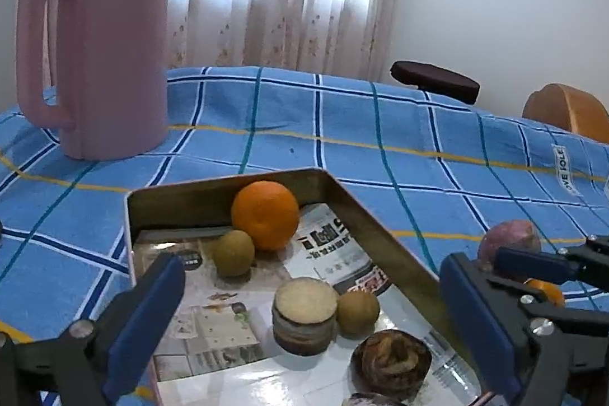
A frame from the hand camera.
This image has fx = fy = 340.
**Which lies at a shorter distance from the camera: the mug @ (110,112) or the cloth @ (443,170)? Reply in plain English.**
Closer: the mug

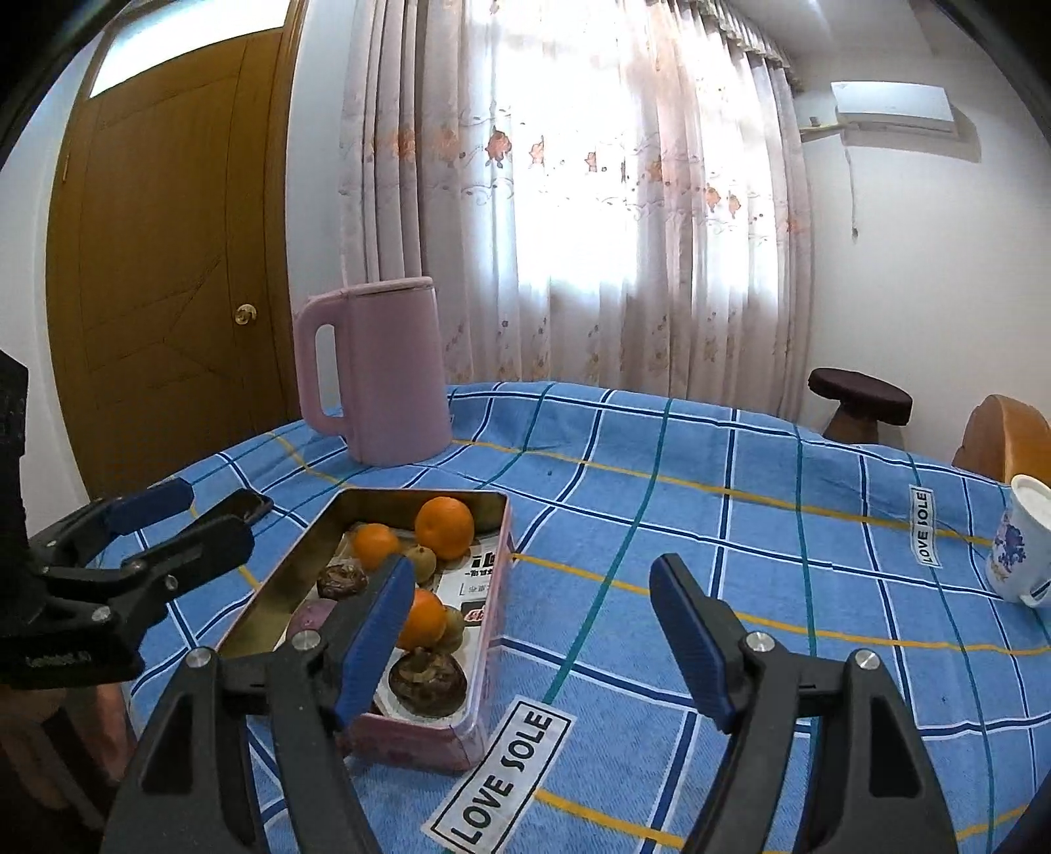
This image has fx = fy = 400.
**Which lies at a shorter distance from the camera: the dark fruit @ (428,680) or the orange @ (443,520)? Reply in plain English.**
Closer: the dark fruit

